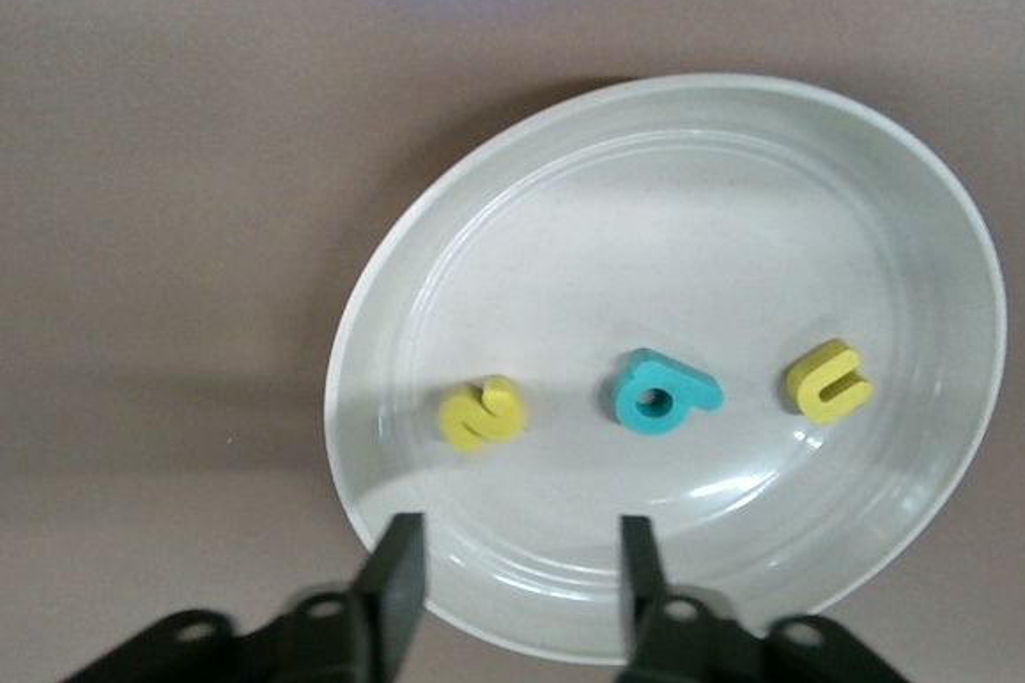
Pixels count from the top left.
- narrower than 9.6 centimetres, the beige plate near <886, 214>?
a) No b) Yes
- a
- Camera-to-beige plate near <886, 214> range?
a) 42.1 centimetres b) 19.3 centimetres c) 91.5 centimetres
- b
